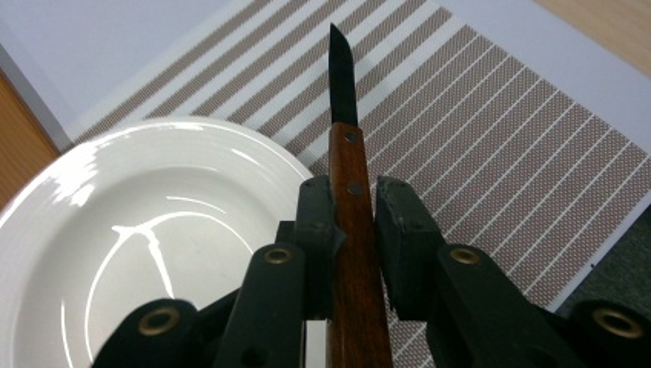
distance from camera to the white plate at 152,230?
A) 73.7 inches
B) 7.9 inches
C) 35.1 inches
D) 16.7 inches
B
Estimate depth: the striped placemat at 499,154.
A) 8.1 inches
B) 76.3 inches
C) 17.1 inches
D) 36.1 inches
A
need distance the white plate at 152,230 to the striped placemat at 499,154
A) 8.6 inches
B) 12.5 inches
A
Estimate how far the spot at 195,316 lies from the spot at 410,335 in the physical scene.
A) 6.0 inches
B) 10.1 inches
C) 3.6 inches
D) 2.2 inches
A
Work out how far the spot at 71,114 is from the spot at 432,25.
A) 10.7 inches
B) 21.6 inches
A
Which is nearest the camera out of the spot at 410,335 and the spot at 71,114?
A) the spot at 410,335
B) the spot at 71,114
A
